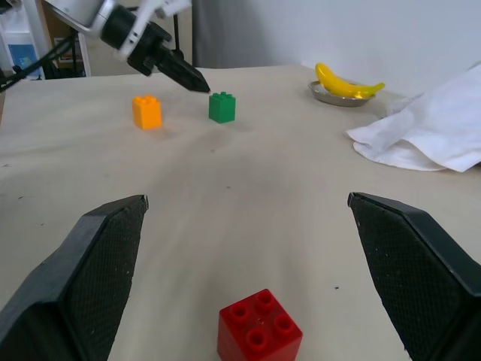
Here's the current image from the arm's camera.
Jaw opening for the orange cube at column 146, row 108? Answer in centimetres. A rough figure will do. Leave out the unit. -> 4
Guess how far the red cube at column 258, row 331 is from the lens. Answer in centimetres. A rough figure will do. Leave out the unit. -> 14
How far is the orange cube at column 146, row 108 from where the picture was taken? Answer in centimetres. A rough figure will do. Leave out the unit. -> 42
